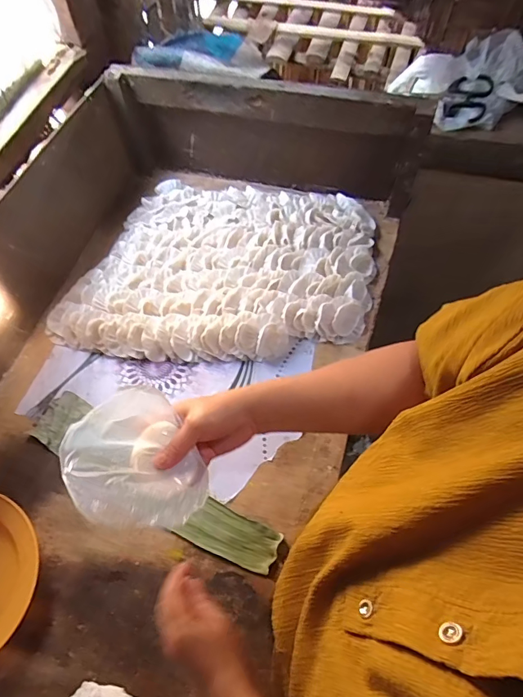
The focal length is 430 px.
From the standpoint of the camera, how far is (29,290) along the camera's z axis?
27.20 inches

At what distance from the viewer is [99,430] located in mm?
375

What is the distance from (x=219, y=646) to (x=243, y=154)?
2.595 ft

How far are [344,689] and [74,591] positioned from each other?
1.311 feet

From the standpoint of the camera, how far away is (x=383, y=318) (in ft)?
3.44

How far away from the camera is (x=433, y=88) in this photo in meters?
0.82

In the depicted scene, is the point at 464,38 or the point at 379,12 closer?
the point at 464,38

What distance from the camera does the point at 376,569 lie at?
263mm

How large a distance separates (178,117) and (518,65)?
0.55 metres

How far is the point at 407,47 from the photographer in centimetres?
86.9

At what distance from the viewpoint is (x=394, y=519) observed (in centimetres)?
24.9

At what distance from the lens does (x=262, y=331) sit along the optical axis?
657 mm

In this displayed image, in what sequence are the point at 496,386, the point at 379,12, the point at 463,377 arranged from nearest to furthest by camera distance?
the point at 496,386 → the point at 463,377 → the point at 379,12

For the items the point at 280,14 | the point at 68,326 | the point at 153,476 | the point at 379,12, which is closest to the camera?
the point at 153,476

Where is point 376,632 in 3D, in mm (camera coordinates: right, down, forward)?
(69, 169, 236)

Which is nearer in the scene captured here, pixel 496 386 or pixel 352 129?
pixel 496 386

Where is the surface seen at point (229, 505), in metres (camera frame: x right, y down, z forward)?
(-0.044, 0.214, 0.554)

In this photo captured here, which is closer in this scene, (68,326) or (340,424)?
(340,424)

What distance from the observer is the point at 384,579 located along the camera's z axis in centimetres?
25.7

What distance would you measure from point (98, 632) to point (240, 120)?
31.71 inches

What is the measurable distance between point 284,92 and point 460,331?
0.55 m

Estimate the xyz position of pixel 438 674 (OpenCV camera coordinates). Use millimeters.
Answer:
(84, 155, 187)

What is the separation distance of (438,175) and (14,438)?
0.81m
